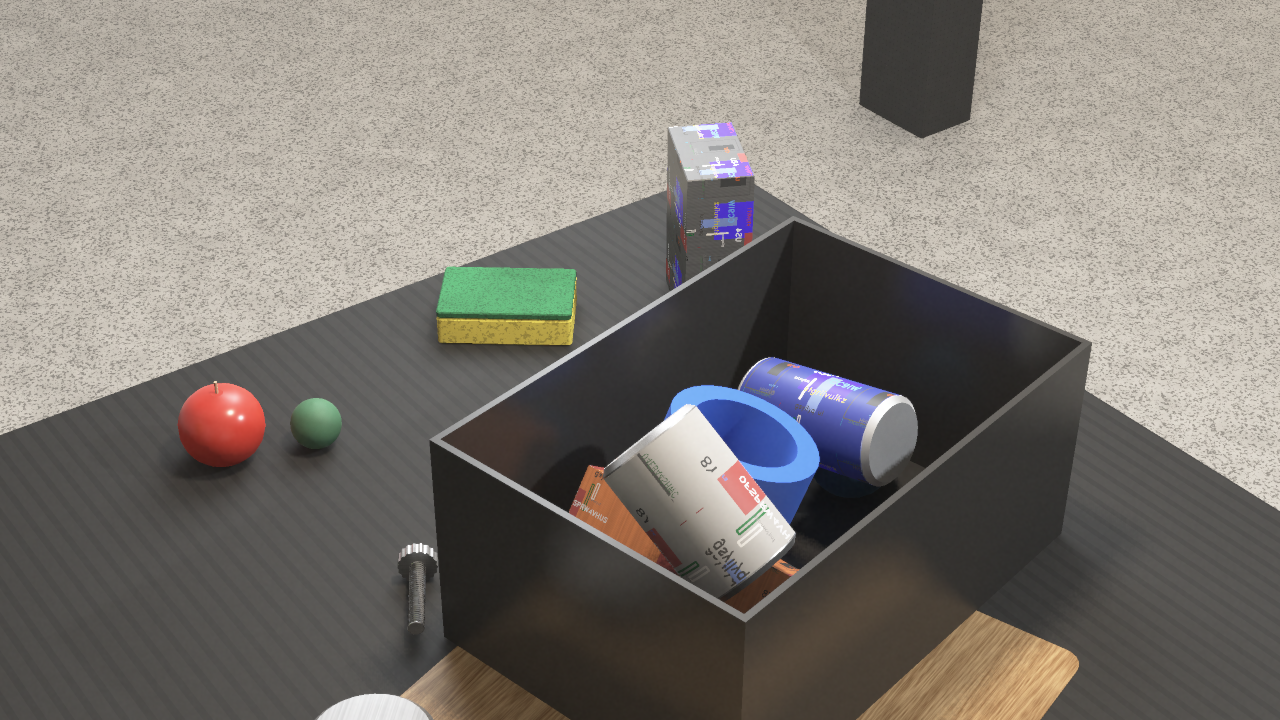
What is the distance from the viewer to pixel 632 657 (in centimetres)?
118.4

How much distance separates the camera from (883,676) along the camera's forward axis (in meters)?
1.27

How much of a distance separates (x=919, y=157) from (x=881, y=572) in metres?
2.60

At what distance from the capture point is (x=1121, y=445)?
151.4cm

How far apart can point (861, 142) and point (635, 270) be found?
83.31 inches

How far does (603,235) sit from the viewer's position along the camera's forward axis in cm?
177.7

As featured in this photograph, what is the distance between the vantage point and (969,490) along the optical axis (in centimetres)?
126.3

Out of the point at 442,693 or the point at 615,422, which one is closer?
the point at 442,693

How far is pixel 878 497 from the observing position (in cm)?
145.3

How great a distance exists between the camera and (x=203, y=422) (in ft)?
4.76

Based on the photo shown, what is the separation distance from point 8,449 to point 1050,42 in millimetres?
3069

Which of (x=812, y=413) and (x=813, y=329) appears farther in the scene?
(x=813, y=329)

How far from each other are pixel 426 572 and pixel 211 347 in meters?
1.89

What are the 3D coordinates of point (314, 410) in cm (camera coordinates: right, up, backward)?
(-25.1, -3.9, -148.5)

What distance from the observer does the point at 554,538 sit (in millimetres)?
1186

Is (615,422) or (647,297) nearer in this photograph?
(615,422)

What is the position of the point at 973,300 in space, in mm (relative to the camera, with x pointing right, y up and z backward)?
(238, 43, -1377)
